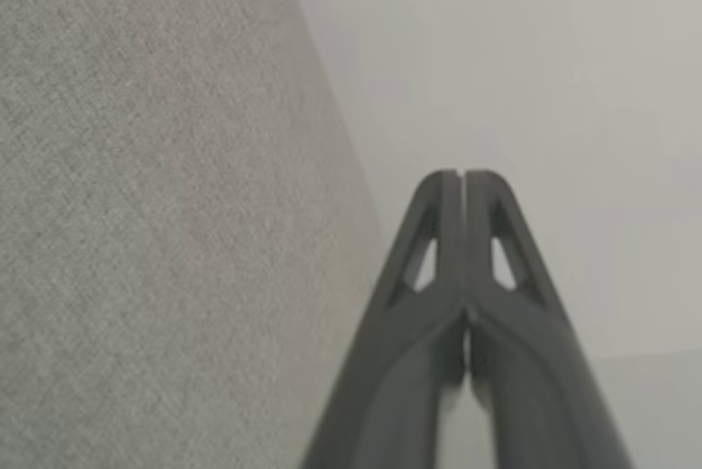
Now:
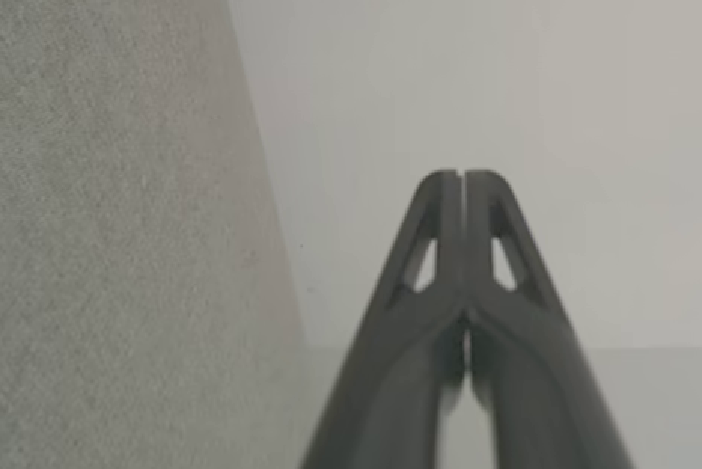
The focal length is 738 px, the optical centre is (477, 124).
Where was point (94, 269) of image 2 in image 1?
[235, 306]
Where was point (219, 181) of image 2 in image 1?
[333, 220]
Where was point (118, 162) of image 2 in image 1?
[244, 210]
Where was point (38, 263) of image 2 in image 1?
[189, 303]
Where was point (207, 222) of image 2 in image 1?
[327, 258]
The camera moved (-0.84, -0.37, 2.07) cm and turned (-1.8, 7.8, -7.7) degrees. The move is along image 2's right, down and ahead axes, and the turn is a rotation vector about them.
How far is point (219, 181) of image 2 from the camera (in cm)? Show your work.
Same point in image 1: (333, 220)
Lens distortion: small
Corrected for the turn = (333, 220) rotated by (1.8, -7.8, 7.7) degrees = (216, 172)
Shift in y = 172 - 181 = -9 px, too small to triangulate
Depth ≈ 38.3 cm
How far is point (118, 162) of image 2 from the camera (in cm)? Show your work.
Same point in image 1: (244, 210)
Lens distortion: small
Corrected for the turn = (244, 210) rotated by (1.8, -7.8, 7.7) degrees = (120, 150)
Shift in y = 150 - 162 = -12 px
Pixels from centre = 150 - 124 = 26 px
Depth = (focal length * move down - pixels from centre * move ahead) / shift = (738 * (-0.37) - 26 * 2.07) / (-12) = (-273.06 - 53.82) / (-12) = -326.88 / (-12) = 27.2 cm
